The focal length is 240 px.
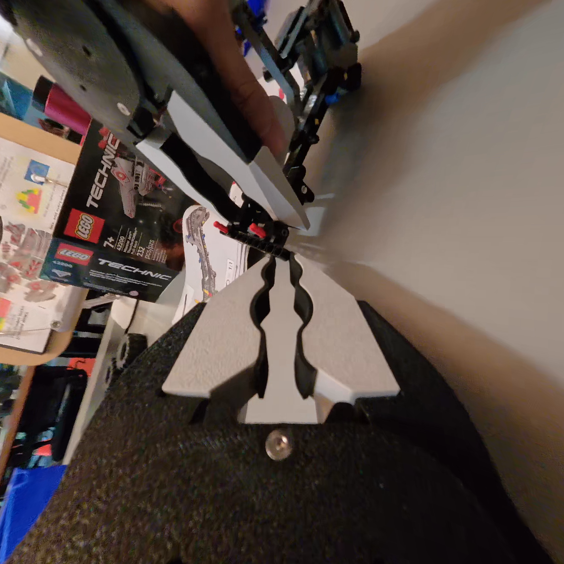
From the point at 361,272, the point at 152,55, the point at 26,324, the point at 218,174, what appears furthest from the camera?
the point at 26,324

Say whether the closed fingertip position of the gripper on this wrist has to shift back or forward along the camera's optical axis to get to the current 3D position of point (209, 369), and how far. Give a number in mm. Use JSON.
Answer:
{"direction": "back", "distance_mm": 83}

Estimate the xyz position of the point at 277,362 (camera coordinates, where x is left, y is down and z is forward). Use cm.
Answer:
(0.4, 6.2, 18.3)

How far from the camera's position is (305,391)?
0.251 feet

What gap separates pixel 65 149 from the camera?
0.357m

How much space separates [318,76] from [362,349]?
0.198 meters

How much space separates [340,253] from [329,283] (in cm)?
6.6

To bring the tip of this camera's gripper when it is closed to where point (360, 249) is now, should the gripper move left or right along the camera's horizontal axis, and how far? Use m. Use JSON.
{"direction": "right", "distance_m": 0.052}

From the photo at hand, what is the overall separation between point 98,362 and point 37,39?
2.008 ft

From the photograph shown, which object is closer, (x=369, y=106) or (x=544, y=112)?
(x=544, y=112)

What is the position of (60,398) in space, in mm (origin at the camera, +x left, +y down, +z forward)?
(1633, 855, 1742)

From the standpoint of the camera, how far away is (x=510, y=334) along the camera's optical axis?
0.328ft

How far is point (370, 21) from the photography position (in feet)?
0.664

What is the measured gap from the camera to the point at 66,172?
0.357 m

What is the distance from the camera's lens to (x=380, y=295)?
14.1cm

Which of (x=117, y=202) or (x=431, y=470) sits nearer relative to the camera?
(x=431, y=470)

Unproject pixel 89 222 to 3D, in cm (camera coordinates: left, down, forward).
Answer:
(21.9, -6.8, 26.9)

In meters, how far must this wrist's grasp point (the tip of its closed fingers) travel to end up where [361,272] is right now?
0.052

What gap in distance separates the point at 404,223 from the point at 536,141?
0.203 ft

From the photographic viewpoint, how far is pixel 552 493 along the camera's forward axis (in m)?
0.083

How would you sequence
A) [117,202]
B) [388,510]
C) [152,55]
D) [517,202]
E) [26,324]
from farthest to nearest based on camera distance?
[26,324]
[117,202]
[517,202]
[152,55]
[388,510]

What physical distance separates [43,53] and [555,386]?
256mm

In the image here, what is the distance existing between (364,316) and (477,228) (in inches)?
3.16

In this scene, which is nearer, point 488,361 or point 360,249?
point 488,361

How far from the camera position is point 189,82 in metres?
0.090

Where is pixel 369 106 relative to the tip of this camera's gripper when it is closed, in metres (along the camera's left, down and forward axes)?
(-0.067, -0.119, 0.028)

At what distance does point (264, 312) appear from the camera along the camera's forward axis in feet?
0.353
